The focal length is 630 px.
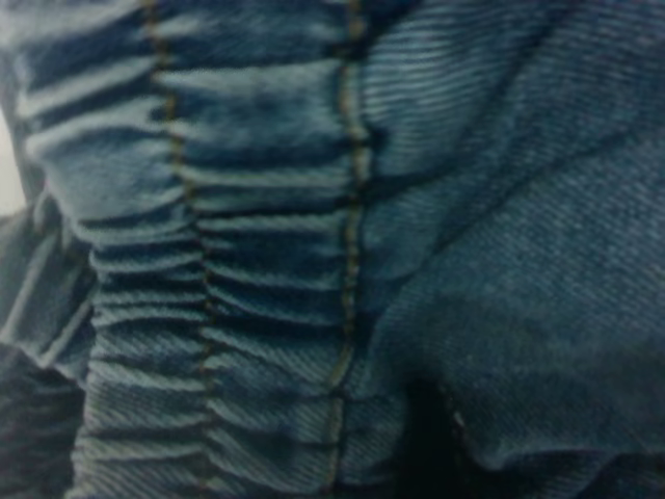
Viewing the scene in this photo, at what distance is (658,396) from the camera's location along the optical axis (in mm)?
117

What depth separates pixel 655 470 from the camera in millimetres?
123

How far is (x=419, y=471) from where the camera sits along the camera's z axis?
0.092m

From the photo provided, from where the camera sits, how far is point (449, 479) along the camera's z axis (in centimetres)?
8.9

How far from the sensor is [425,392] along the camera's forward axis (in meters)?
0.118
